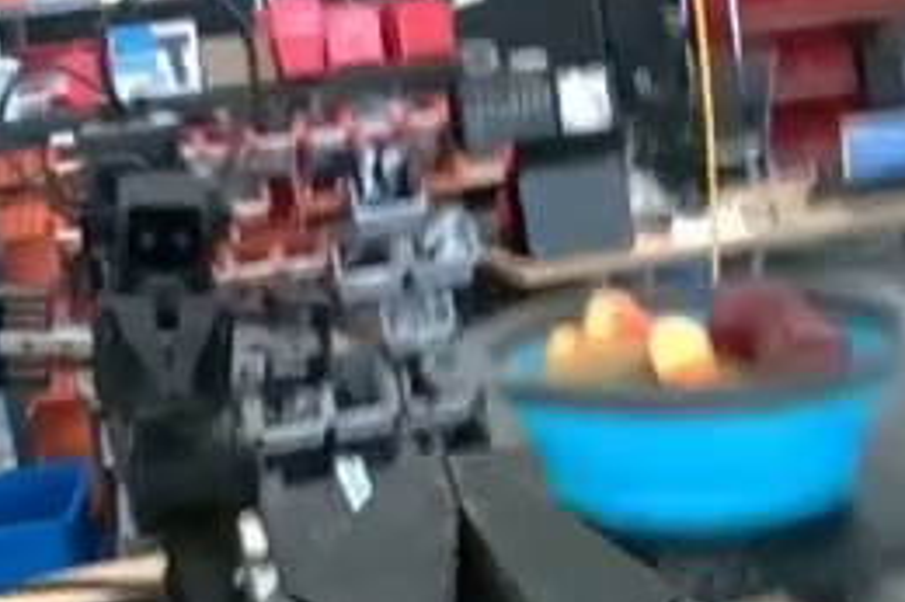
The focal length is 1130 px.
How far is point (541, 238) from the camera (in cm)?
241.1
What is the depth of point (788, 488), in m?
0.467
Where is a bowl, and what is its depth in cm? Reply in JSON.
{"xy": [722, 461], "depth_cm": 45.3}
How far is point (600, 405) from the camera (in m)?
0.451
